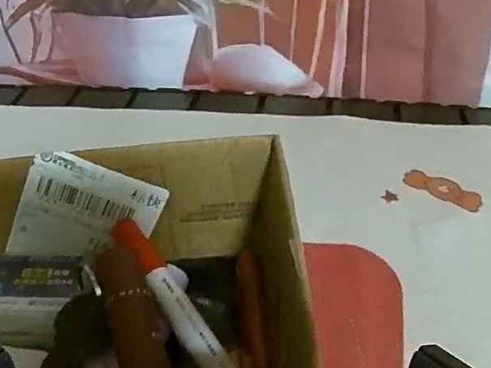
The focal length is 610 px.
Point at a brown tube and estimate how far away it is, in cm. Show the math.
Position in the image: (134, 315)
Endpoints: (110, 331), (162, 319)
Size in pixels = √((162 - 110)² + (331 - 319)²) = 53 px
Physical size ≈ 2.5 cm
Depth = focal length · physical size / size in pixels = 610 · 2.5 / 53 = 28.8 cm
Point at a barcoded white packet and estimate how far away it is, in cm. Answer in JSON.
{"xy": [71, 199], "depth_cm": 32.7}
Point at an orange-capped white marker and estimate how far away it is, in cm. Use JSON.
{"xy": [192, 330], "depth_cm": 29.0}
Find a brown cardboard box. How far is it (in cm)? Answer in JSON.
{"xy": [229, 188], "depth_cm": 32.6}
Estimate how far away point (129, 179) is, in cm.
32.1
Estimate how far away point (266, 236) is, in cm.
31.7
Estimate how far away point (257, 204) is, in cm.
33.2
